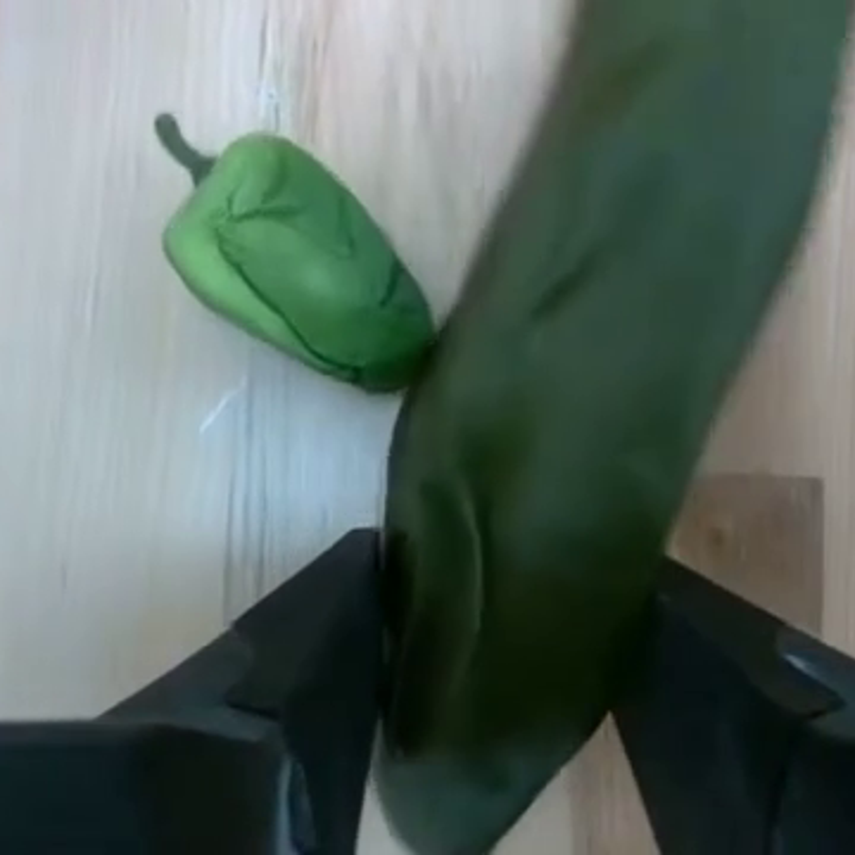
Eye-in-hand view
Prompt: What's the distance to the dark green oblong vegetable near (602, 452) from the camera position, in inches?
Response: It's roughly 3.5 in from the lens.

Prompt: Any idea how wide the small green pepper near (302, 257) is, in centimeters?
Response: Roughly 2.4 cm.

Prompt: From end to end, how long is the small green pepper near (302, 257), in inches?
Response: Approximately 1.5 in.

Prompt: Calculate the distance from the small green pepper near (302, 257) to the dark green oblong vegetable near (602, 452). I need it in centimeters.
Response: Looks like 4.4 cm.

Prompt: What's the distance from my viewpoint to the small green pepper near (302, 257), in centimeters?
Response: About 9.8 cm from the camera.

